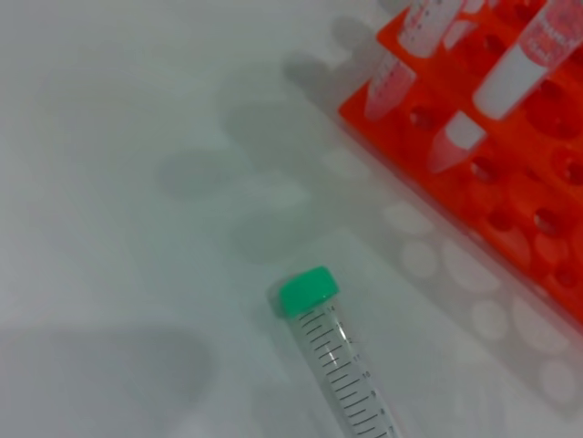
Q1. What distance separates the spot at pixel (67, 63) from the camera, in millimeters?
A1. 232 millimeters

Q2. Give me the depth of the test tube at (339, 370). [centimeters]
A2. 20.1 centimeters

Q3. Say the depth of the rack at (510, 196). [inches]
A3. 10.0 inches

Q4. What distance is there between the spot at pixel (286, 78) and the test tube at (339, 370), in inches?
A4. 5.3 inches

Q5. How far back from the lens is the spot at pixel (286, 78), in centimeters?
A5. 25.9 centimeters

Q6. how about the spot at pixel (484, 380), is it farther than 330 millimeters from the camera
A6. no

